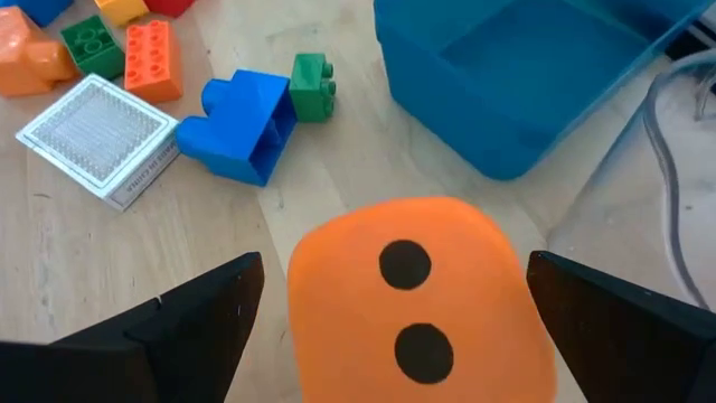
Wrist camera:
With the orange dotted die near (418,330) as the reference, the small green brick near (95,50) lies to the left in the picture.
In the image, the small green brick near (95,50) is, relative to the blue plastic box near (506,66), on the left.
Along the image's vertical axis, the orange dotted die is displaced from the small green brick near (95,50) in this direction: down.
Gripper direction (vertical, image) to get closer to the blue plastic box near (506,66): up.
Distance to the camera of the orange dotted die, compared with the small green brick near (95,50): closer.
the orange dotted die is the destination; in depth from the camera, the blue plastic box near (506,66) goes closer
